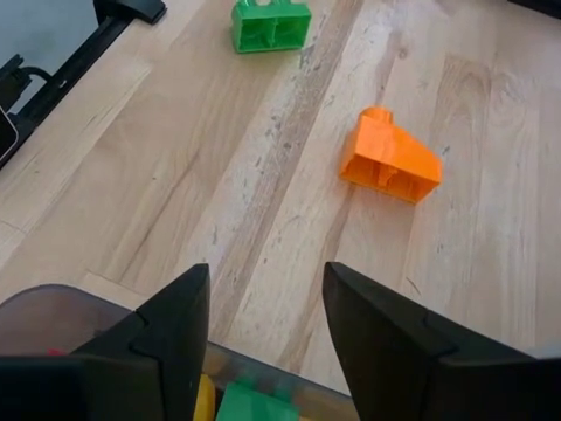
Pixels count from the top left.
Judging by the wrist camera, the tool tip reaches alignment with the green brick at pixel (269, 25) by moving up.
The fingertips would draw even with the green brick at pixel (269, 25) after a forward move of 26.0 centimetres.
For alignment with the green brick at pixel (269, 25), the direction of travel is right.
